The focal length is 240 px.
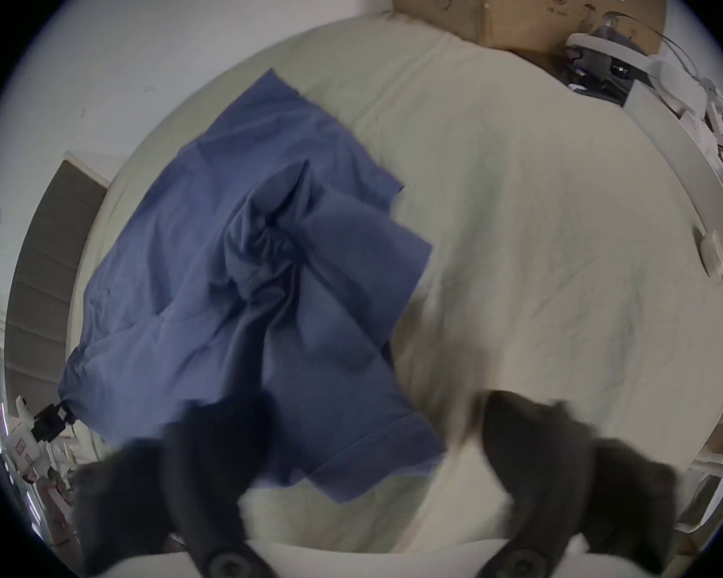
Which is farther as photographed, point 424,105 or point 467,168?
point 424,105

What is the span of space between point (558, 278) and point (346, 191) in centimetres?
14.2

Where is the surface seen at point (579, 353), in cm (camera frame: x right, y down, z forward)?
(12.3, 3.7, 9.2)

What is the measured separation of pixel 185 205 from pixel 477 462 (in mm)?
291

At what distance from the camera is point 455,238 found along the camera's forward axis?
5.08 inches

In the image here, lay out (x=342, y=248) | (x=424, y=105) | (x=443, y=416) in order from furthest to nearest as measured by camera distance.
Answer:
(x=424, y=105), (x=342, y=248), (x=443, y=416)

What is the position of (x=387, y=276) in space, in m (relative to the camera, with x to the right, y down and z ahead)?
(0.014, -0.007, 0.126)

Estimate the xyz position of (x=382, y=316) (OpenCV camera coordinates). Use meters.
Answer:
(0.011, 0.014, 0.122)

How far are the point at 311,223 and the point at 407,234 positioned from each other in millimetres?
55

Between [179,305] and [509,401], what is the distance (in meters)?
0.202

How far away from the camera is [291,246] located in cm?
13.5

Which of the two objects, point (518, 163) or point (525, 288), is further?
point (518, 163)

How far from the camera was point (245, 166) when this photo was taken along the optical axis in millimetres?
167

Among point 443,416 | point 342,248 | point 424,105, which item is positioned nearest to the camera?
point 443,416

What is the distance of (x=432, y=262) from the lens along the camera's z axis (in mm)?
129

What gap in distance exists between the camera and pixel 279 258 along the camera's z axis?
0.435 ft

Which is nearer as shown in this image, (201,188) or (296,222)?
(296,222)

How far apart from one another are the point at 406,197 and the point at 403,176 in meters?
0.019

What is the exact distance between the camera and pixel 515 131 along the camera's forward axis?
0.142 m

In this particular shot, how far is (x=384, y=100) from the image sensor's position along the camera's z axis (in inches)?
7.24

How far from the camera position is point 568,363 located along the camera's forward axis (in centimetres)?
9.3

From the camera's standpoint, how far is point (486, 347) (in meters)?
0.109

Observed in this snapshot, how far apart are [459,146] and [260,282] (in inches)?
6.64
